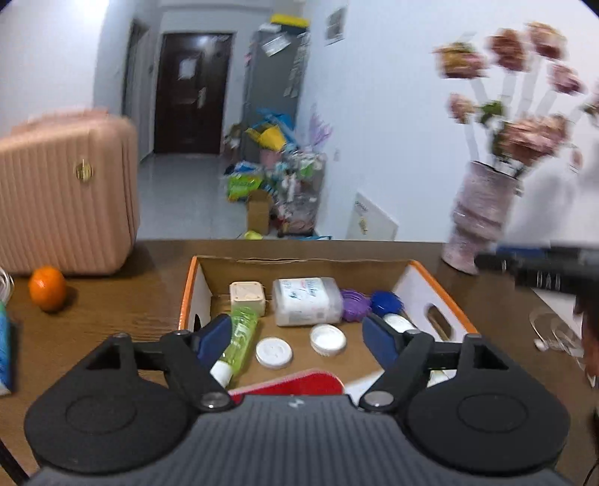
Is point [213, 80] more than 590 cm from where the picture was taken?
No
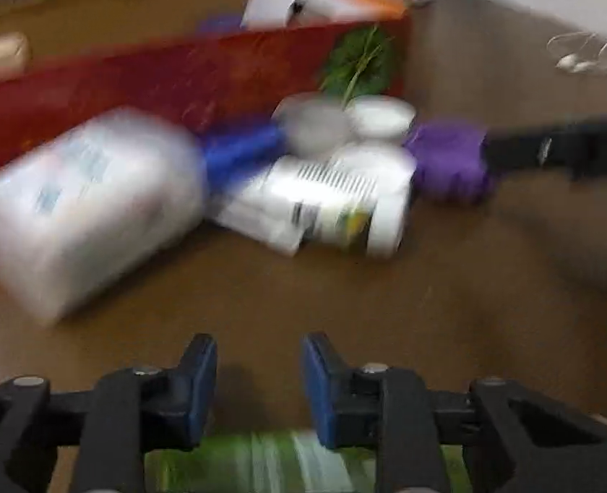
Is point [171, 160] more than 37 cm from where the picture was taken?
No
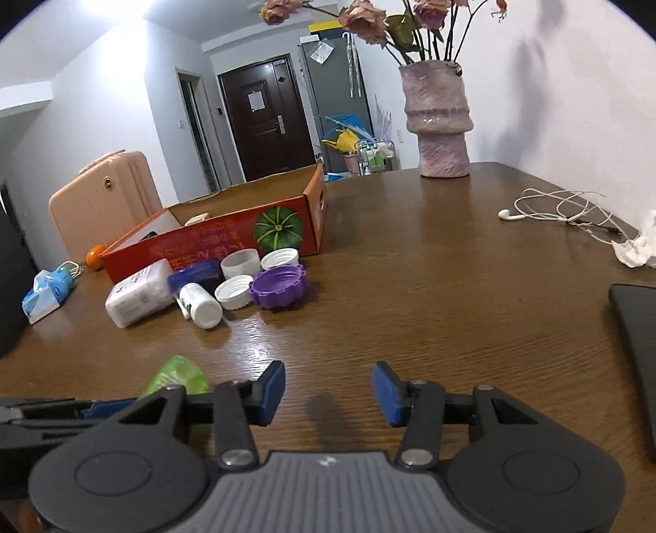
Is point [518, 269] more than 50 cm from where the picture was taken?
No
